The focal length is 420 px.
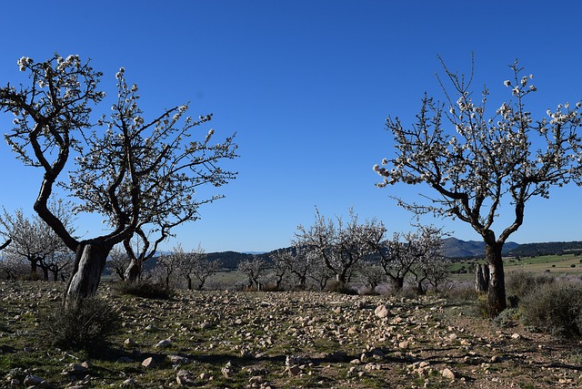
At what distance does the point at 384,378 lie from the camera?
758 centimetres

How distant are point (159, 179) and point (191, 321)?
4877 millimetres

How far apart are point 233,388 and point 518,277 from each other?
1510 cm

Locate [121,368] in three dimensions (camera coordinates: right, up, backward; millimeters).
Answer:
(-3116, -3191, -7801)

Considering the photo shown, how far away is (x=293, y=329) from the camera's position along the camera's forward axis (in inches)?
479

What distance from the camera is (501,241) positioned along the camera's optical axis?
1310cm

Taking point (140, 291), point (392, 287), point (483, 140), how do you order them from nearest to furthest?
point (483, 140) → point (140, 291) → point (392, 287)

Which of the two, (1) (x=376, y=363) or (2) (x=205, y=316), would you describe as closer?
(1) (x=376, y=363)

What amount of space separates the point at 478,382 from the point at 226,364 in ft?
15.0

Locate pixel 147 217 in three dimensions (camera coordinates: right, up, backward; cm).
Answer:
(-526, -83, -1559)

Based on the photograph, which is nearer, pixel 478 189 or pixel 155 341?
pixel 155 341

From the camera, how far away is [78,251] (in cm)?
1201

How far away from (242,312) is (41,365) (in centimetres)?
834

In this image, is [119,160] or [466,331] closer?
[466,331]

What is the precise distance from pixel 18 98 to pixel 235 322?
864 cm

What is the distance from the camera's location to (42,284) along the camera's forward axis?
2150 cm

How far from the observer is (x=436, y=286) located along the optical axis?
51.8 meters

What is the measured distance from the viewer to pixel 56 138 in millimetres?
11945

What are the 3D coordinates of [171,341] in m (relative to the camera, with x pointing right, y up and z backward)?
(-2.90, -3.54, -10.28)

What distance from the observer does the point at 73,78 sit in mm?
12172

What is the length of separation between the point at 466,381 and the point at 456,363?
3.51 feet

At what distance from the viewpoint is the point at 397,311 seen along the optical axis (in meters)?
15.3

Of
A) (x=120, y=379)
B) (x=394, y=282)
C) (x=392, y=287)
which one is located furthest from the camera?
(x=394, y=282)
